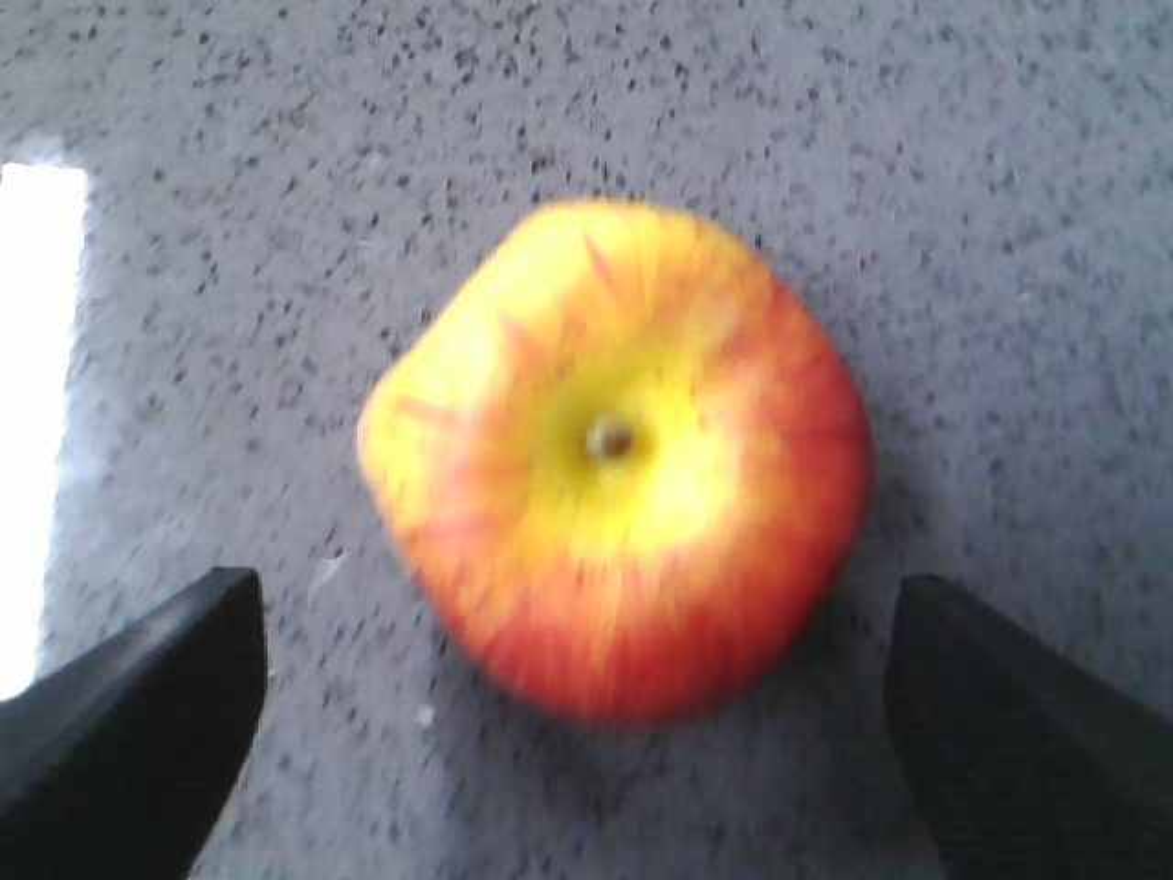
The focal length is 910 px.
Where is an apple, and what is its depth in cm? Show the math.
Position in the image: (616, 450)
Endpoints: (461, 644), (789, 288)
Size in the image = √((789 - 461)² + (644 - 288)²) = 484 px
True size ≈ 6.8 cm
Depth = focal length · true size / size in the image = 910 · 6.8 / 484 = 12.8 cm
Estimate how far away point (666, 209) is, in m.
0.183
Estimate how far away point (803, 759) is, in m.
0.177
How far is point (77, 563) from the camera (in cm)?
17.2
